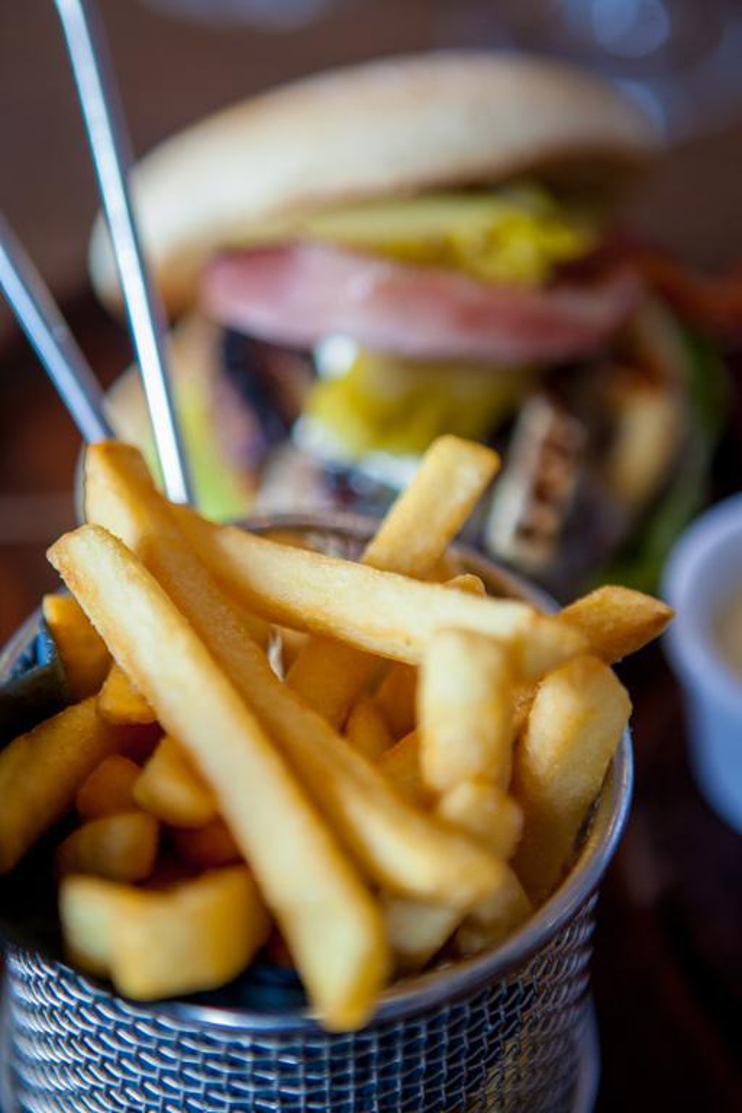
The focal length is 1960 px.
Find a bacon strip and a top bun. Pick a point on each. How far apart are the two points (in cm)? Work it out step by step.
Bacon strip: at (412, 305), depth ≈ 39.6 cm
Top bun: at (368, 148), depth ≈ 40.8 cm
Gap in the image plane ≈ 3.5 cm
Depth gap = 40.8 - 39.6 = 1.2 cm
Total distance = sqrt(gap in the image plane^2 + depth gap^2) = sqrt(3.5^2 + 1.2^2) = 3.7 cm
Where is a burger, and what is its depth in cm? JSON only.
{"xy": [429, 305], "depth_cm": 39.5}
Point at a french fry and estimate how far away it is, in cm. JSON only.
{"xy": [236, 781], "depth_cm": 23.4}
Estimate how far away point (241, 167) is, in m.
0.419
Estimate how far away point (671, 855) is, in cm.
35.6
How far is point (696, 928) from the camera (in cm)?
34.1
